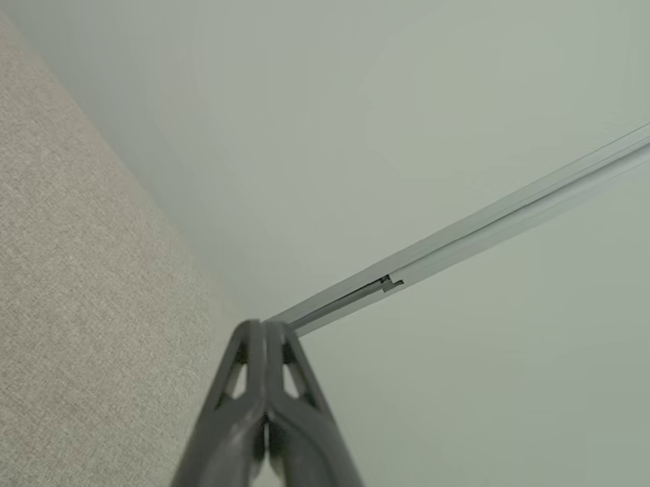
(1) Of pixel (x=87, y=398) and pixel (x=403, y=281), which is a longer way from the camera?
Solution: pixel (x=403, y=281)
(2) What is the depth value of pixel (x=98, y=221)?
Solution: Somewhere near 0.31 m.
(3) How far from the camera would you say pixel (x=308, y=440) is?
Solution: Close to 0.07 m.
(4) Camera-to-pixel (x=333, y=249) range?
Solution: Approximately 0.76 m.
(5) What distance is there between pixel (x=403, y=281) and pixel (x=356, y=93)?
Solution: roughly 0.31 m
